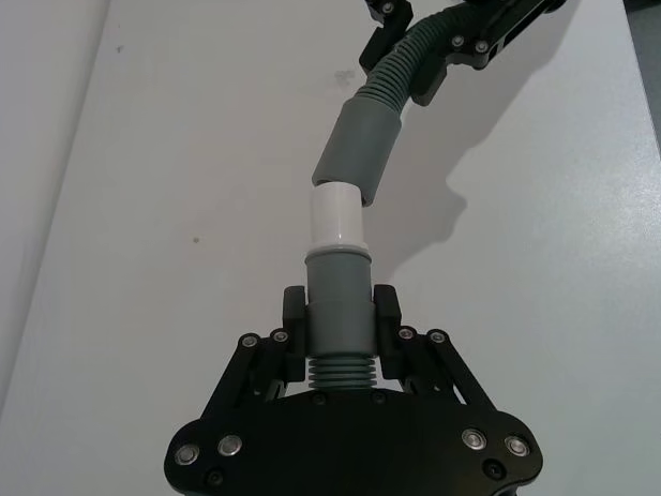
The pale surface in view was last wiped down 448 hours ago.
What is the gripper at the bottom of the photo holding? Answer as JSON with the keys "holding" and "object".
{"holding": true, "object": "grey hose end"}
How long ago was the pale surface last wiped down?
It was last wiped down 448 hours ago.
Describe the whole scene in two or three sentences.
Two black grippers, one at the bottom and one at the top right, each hold a grey ribbed hose end over a plain pale surface. A white tubular piece sticks out of the lower hose end and meets the upper one at an angle. Shadows fall on the surface to the right.
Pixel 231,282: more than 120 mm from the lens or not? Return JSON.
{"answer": true}
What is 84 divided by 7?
84 divided by 7 is 12.
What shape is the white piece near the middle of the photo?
It is a cylinder.
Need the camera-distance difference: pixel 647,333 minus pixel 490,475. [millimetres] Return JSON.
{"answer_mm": 123}
